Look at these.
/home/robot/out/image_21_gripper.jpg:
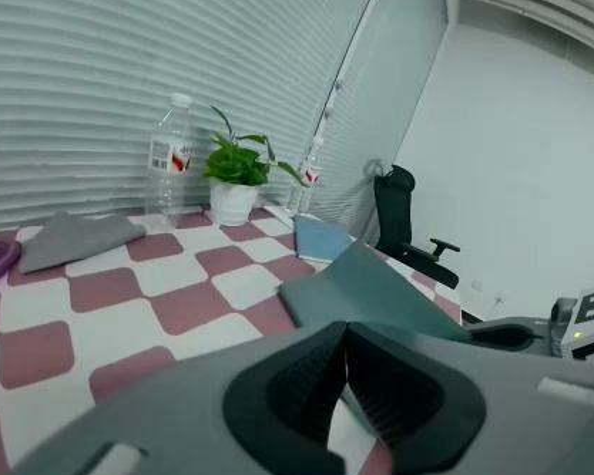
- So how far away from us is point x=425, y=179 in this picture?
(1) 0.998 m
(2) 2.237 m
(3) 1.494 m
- (3)
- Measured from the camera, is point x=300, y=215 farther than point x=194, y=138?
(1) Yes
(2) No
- (1)
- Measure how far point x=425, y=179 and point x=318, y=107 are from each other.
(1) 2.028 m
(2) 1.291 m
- (2)
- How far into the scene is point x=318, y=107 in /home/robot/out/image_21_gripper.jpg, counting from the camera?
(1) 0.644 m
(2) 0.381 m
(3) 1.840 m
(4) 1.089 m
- (1)
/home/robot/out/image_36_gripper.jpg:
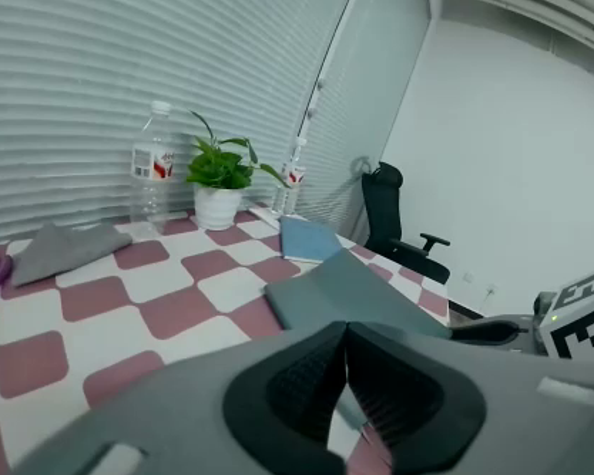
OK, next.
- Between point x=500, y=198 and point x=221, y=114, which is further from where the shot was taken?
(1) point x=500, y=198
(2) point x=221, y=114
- (1)
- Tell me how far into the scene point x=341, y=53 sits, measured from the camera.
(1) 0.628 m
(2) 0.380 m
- (1)
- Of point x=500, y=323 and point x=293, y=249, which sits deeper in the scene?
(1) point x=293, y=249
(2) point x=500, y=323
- (1)
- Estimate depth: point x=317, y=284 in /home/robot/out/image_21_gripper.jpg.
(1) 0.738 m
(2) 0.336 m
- (2)
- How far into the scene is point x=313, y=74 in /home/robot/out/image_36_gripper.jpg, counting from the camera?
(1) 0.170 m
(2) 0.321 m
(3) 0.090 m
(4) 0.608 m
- (4)
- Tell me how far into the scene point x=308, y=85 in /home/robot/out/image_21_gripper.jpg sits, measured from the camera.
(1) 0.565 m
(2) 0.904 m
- (1)
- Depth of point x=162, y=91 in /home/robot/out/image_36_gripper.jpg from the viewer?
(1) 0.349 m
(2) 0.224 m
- (1)
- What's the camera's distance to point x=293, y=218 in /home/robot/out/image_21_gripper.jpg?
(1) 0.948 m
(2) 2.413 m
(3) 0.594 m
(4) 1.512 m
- (3)
